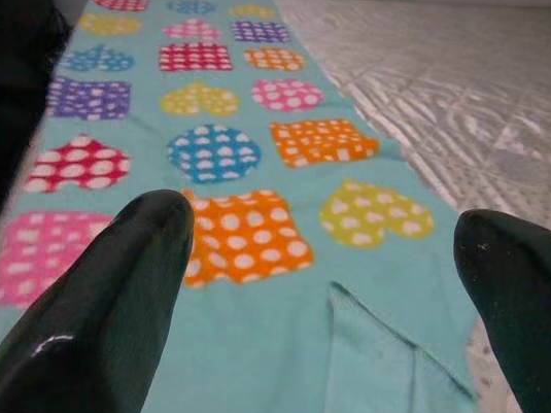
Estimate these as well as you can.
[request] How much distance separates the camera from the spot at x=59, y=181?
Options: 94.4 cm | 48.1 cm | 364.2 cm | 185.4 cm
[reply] 48.1 cm
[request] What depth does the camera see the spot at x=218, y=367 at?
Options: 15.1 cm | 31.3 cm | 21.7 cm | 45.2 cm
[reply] 31.3 cm
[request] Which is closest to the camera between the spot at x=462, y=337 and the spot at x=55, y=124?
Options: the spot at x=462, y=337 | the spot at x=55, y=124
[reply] the spot at x=462, y=337
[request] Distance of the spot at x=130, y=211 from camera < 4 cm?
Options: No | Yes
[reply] No
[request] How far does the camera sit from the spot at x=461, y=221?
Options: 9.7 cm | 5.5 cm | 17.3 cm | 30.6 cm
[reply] 9.7 cm
